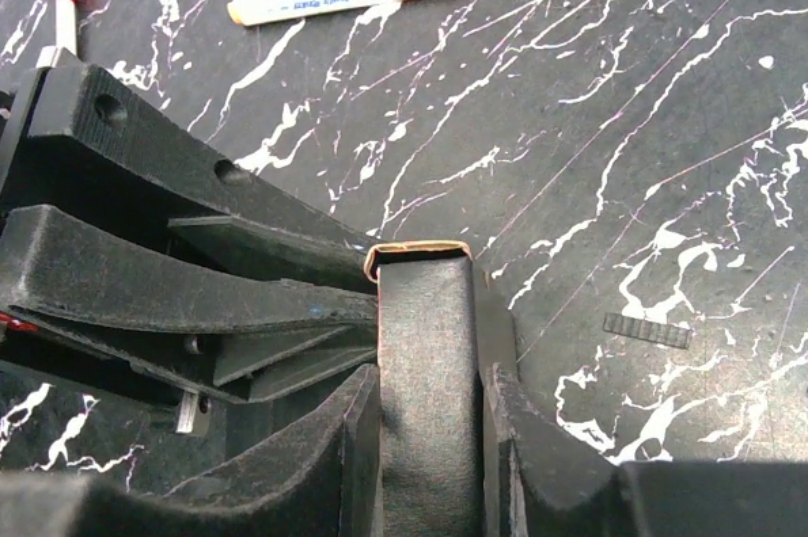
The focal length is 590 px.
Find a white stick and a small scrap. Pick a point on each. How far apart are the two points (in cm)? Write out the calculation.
White stick: pixel (264, 11), depth ≈ 29.5 cm
Small scrap: pixel (632, 327), depth ≈ 20.7 cm
Offset across the image ≈ 22.4 cm
Depth offset = 29.5 − 20.7 = 8.8 cm
Straight-line distance = √(offset across the image² + depth offset²) = √(22.4² + 8.8²) = 24.1 cm
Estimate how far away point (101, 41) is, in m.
0.35
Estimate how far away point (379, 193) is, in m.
0.26
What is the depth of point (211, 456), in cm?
25.8
